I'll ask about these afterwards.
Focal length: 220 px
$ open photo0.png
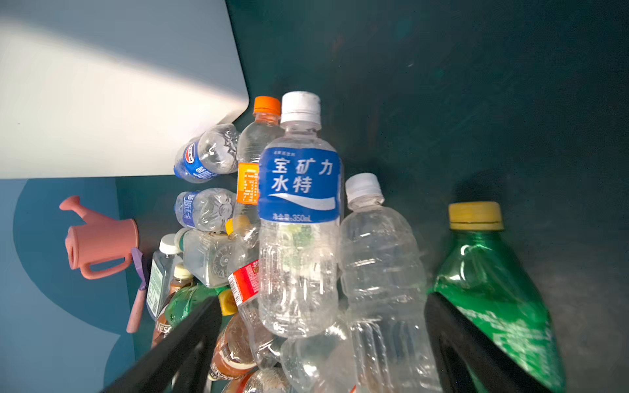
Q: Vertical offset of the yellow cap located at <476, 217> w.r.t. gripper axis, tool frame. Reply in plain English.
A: To line the gripper up with the yellow cap located at <476, 217> in its own frame, it must move 3 millimeters up.
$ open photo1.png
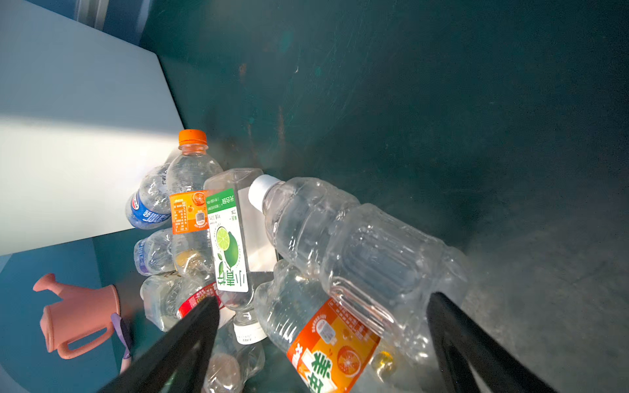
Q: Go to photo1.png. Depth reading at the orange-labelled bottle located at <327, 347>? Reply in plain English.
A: Measured from the camera, the orange-labelled bottle located at <327, 347> is 135 millimeters away.
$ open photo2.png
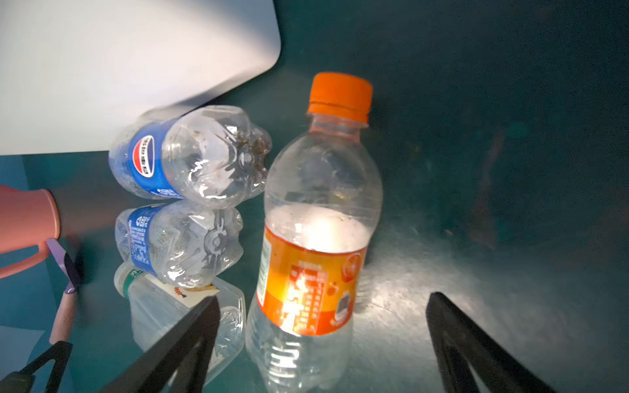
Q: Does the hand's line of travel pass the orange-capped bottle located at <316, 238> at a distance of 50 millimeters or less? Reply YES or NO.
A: YES.
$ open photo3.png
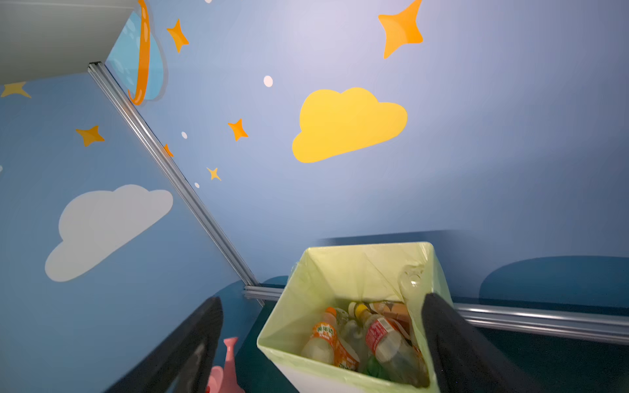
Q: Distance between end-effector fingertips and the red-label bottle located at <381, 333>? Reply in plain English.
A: The distance separating the red-label bottle located at <381, 333> from the fingertips is 410 millimeters.
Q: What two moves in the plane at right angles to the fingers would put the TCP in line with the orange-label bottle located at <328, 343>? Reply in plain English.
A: Getting the TCP in line with the orange-label bottle located at <328, 343> takes 29 millimeters right and 365 millimeters down.
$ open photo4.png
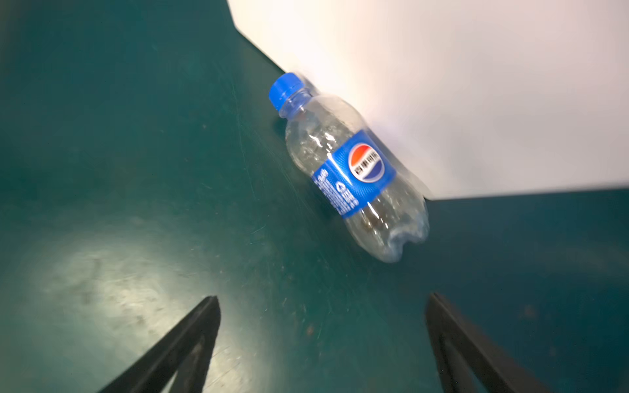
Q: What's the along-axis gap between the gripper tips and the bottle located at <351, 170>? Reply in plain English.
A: Only counting the approach direction, the bottle located at <351, 170> is forward of the fingertip plane by 80 millimeters.
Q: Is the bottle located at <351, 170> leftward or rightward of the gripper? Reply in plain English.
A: Relative to the gripper, the bottle located at <351, 170> is on the right.
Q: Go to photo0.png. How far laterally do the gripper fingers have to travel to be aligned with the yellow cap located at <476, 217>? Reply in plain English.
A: With respect to the gripper tips, the lateral displacement of the yellow cap located at <476, 217> is 107 millimeters right.
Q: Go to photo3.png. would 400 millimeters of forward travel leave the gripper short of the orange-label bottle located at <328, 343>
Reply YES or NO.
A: NO.
